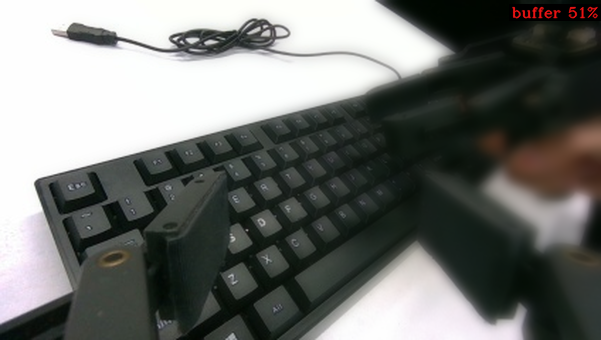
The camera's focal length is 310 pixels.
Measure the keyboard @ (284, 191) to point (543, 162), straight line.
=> I get 149 mm.
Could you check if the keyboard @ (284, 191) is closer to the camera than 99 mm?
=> no
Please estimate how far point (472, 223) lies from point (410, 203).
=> About 143 mm, straight-line.
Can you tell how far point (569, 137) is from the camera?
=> It's 165 mm away.
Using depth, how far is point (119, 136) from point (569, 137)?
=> 266 mm or so.
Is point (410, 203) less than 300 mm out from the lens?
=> yes
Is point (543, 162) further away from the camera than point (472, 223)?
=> yes
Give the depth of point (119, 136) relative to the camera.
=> Looks like 200 mm.
